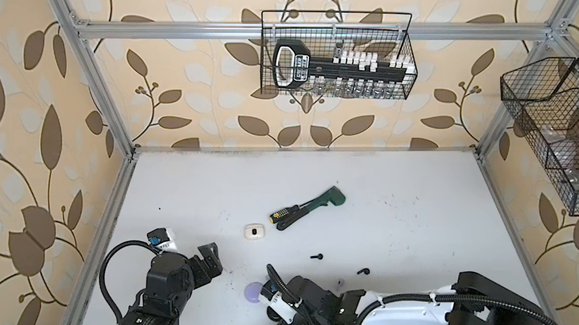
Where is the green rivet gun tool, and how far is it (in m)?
(282, 217), 1.032 m
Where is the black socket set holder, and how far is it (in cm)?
(293, 64), 84.8 cm
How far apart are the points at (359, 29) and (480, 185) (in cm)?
60.7
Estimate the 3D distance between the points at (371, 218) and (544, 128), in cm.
45.9
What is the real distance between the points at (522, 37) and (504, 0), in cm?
13.3
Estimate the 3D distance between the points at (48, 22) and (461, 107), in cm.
113.8
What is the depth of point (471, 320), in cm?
46.2
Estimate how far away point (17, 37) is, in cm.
78.0
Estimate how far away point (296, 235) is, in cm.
102.6
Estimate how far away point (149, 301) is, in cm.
62.4
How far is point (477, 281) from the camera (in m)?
0.494
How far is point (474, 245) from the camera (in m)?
1.006
